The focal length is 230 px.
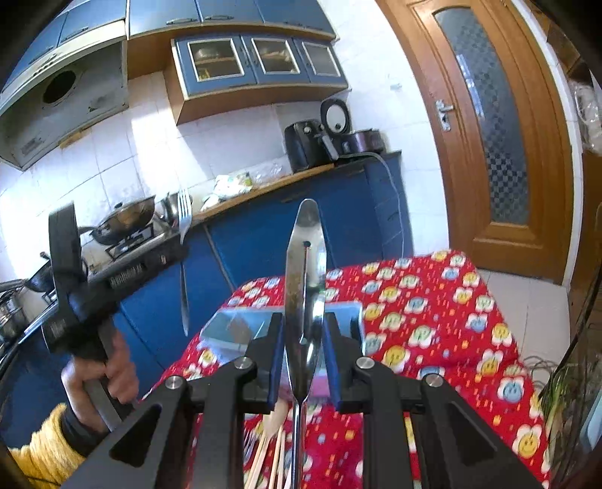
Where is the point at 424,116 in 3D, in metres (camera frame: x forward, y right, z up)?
(1.007, 0.715, 0.847)

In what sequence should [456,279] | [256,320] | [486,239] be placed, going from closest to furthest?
1. [256,320]
2. [456,279]
3. [486,239]

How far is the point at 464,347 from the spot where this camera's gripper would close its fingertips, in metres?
0.24

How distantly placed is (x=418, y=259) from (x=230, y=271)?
591mm

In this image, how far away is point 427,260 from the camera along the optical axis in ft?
1.46

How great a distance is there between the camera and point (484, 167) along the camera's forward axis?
86.8 centimetres

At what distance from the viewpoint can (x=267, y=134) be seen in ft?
4.19

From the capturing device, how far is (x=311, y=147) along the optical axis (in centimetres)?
110.9

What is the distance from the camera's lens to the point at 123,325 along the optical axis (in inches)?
21.96

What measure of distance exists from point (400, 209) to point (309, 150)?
2.254 feet

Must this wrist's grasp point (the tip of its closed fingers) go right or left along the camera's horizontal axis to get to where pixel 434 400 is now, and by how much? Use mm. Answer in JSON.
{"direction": "right", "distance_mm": 42}

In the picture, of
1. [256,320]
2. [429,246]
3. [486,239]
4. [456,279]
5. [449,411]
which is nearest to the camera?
[449,411]

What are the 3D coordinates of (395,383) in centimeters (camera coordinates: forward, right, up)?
(6.7, 3.2, -4.2)

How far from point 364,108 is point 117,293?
1.66 meters

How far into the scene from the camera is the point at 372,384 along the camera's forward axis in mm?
68

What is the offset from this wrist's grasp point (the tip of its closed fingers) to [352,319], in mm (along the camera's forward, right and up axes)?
(102, 52, -24)

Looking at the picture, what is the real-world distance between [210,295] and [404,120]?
1.41 metres

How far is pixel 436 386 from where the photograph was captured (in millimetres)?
63

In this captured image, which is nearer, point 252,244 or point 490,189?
point 252,244

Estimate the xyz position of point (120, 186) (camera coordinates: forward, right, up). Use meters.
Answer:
(0.849, -0.907, 0.374)

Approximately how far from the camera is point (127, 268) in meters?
0.14

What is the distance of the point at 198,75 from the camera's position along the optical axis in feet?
2.32

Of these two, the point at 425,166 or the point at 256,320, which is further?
the point at 425,166

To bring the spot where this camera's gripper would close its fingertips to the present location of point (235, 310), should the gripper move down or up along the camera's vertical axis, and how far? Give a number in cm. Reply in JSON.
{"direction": "down", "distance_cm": 2.9}

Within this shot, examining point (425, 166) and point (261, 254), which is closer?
point (261, 254)

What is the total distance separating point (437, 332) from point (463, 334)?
3.9 centimetres

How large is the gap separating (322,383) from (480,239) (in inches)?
53.68
